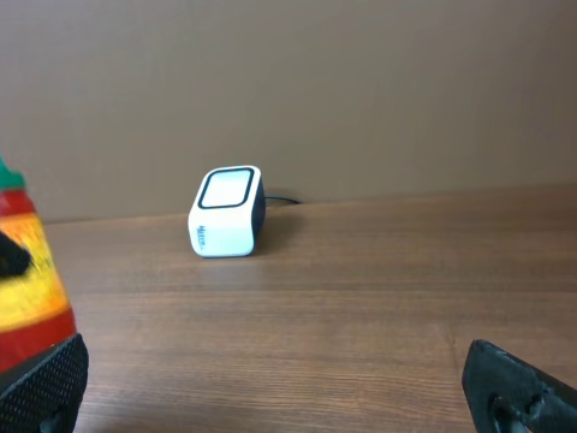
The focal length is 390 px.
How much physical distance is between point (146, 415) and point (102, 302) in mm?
203

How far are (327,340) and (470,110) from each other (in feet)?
1.254

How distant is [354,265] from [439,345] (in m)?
0.148

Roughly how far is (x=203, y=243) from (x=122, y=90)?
0.289m

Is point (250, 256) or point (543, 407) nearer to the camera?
point (543, 407)

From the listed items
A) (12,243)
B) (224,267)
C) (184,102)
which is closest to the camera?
(12,243)

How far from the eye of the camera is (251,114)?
0.588m

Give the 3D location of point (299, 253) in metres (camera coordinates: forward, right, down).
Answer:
(0.507, 0.014, 0.047)

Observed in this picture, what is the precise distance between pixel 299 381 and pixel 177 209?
1.460 ft

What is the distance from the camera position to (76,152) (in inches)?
26.20

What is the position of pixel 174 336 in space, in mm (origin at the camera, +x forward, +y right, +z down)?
(395, -116, 122)

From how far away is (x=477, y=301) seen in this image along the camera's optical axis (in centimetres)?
37.5

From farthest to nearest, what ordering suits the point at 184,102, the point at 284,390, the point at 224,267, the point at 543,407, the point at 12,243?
1. the point at 184,102
2. the point at 224,267
3. the point at 284,390
4. the point at 12,243
5. the point at 543,407

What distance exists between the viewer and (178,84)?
58.5cm

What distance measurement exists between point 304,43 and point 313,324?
37.2cm

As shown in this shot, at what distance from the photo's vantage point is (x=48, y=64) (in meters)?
0.599

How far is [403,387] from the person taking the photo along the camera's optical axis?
0.986 feet

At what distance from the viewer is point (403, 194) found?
610 millimetres

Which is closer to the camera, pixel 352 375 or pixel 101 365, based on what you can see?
pixel 352 375

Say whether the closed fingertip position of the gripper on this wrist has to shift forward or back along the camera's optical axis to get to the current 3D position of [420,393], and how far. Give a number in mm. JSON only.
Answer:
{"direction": "forward", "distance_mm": 199}

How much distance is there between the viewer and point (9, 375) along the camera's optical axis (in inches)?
2.77

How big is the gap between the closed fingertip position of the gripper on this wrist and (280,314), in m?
0.314

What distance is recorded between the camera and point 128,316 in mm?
437

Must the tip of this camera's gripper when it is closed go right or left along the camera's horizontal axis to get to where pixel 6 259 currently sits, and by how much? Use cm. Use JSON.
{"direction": "left", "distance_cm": 17.6}

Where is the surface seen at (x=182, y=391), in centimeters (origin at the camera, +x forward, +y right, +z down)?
(32.9, -9.1, 14.9)

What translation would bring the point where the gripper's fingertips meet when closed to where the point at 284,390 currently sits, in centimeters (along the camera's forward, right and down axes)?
(22.0, 0.0, 10.6)

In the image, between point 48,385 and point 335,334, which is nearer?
point 48,385
